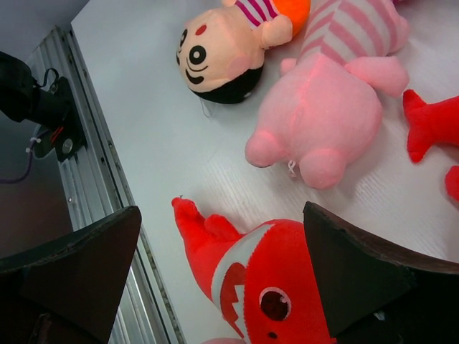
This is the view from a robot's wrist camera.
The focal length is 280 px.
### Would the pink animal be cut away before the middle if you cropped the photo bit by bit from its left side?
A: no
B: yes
A

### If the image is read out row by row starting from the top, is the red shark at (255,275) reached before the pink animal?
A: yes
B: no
B

